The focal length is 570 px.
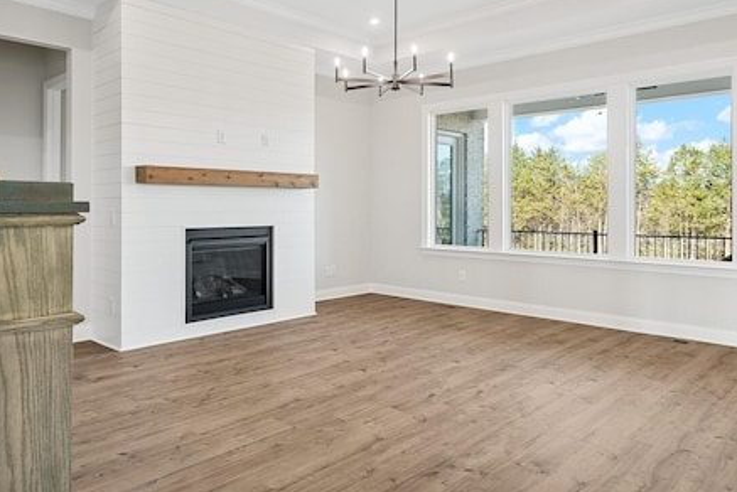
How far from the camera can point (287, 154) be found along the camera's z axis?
577 centimetres

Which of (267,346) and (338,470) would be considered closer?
(338,470)

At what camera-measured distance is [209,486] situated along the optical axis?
96.6 inches

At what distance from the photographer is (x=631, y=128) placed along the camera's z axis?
18.0ft

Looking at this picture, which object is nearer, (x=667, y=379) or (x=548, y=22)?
(x=667, y=379)

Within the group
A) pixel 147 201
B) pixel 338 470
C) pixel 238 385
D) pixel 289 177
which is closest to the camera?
pixel 338 470

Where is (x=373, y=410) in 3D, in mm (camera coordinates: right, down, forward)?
(24, 933, 3357)

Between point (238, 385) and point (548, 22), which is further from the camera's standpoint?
point (548, 22)

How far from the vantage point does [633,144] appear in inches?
216

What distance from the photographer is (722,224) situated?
5071 millimetres

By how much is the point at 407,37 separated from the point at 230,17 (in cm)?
202

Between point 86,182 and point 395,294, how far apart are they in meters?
3.92

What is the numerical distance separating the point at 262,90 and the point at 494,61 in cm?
260

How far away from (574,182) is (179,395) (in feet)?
14.3

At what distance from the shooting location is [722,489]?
100 inches

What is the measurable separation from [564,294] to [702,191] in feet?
5.19

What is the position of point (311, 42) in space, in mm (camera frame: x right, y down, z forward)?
(-601, -2119, 5820)

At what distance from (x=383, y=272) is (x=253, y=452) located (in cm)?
482

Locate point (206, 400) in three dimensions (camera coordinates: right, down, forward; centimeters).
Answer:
(-98, 92, 348)

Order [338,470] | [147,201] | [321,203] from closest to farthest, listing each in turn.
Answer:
[338,470] → [147,201] → [321,203]

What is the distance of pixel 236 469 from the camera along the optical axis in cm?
261

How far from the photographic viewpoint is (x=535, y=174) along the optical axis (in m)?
6.25

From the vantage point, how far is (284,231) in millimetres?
5792
